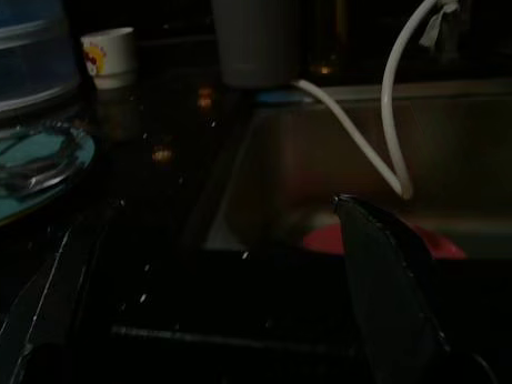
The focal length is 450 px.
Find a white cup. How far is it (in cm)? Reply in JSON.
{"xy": [109, 50], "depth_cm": 68.0}
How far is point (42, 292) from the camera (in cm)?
7.4
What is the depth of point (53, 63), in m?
0.679
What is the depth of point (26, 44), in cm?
64.8
